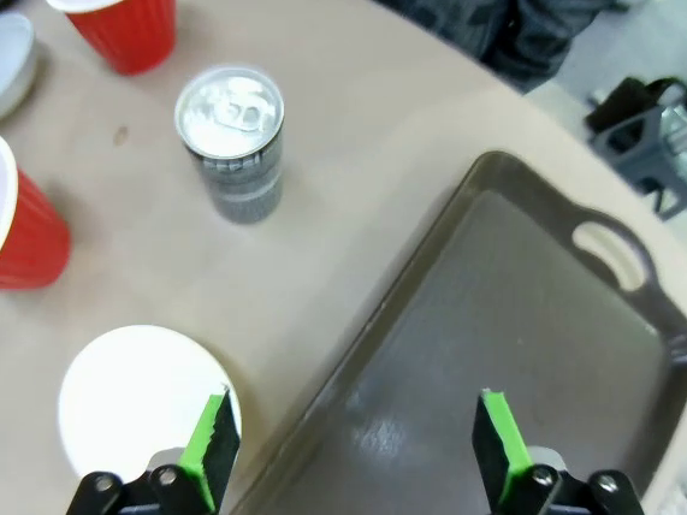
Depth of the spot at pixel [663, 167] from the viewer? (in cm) 109.5 cm
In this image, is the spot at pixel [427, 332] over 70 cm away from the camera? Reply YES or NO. NO
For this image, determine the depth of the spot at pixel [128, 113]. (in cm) 30.8 cm
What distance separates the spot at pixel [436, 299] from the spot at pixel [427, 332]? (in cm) 2.5 cm
